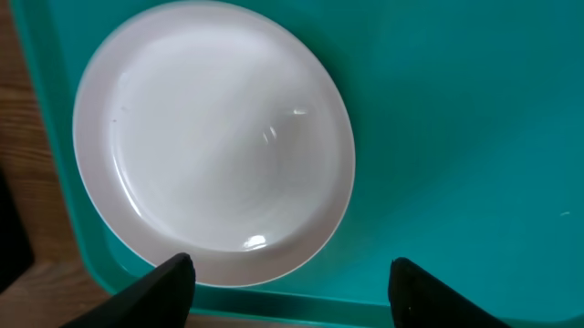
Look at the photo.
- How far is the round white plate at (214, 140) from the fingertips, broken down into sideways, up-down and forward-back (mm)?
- Left 51 millimeters, up 0 millimeters and forward 112 millimeters
